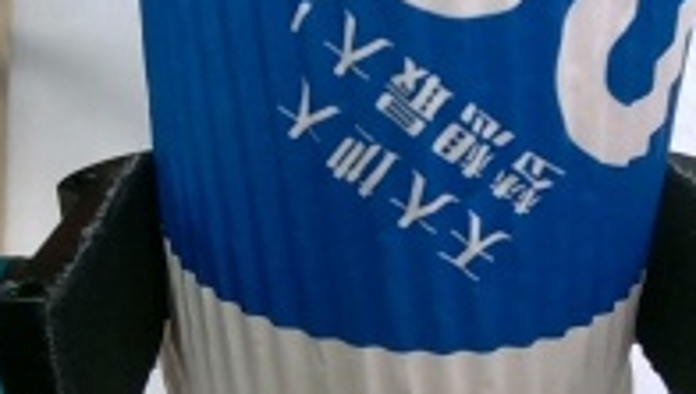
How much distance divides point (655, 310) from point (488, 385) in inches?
1.25

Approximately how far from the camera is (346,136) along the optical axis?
7.5cm

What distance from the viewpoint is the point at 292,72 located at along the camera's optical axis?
7.4 centimetres

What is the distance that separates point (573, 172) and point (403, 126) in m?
0.019

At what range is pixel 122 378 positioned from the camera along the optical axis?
0.090 metres

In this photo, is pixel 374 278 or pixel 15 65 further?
pixel 15 65

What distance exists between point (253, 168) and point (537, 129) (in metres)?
0.028

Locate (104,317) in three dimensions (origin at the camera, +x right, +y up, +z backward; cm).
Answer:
(-2.7, -1.4, -8.6)

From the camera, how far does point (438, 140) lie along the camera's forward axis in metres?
0.075

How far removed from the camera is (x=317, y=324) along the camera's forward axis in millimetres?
82

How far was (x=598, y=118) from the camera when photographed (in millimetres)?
78

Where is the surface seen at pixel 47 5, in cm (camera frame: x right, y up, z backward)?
(-15.1, 9.6, -39.1)

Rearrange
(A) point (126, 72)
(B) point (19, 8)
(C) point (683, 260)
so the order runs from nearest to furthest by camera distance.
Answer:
(C) point (683, 260) < (A) point (126, 72) < (B) point (19, 8)

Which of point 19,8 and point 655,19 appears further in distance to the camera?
point 19,8

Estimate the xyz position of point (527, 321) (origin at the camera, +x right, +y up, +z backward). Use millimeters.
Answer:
(19, -13, -83)

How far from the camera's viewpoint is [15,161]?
31.0 centimetres

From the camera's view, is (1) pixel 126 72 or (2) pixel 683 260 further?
(1) pixel 126 72

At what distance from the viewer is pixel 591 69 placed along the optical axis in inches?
3.00

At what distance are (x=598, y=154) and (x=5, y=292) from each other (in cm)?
6.1

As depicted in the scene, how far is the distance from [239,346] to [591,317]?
40mm

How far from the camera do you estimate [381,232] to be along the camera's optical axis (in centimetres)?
7.8

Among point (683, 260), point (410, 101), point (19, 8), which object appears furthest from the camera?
point (19, 8)

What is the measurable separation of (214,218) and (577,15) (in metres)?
0.042
